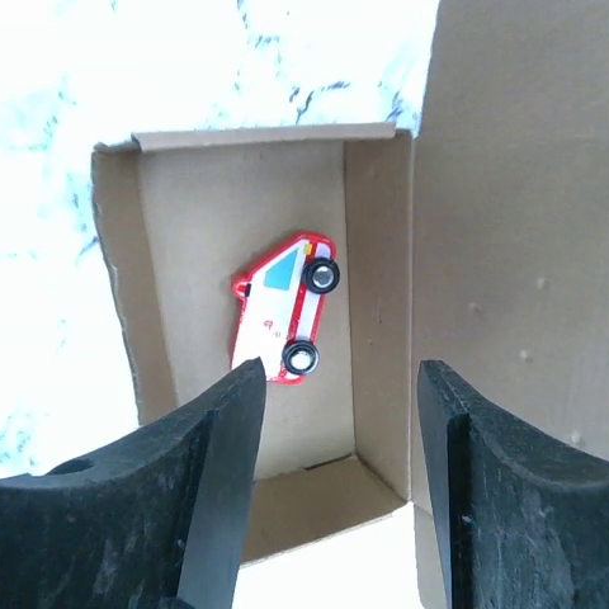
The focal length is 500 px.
If the gripper moves 10 millimetres in the direction it points, is it still short of the plain brown cardboard box at (571,254), or not? Format: JSON
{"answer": true}

For the next grasp on the plain brown cardboard box at (571,254), shift left or shift right? Format: JSON
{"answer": "right"}

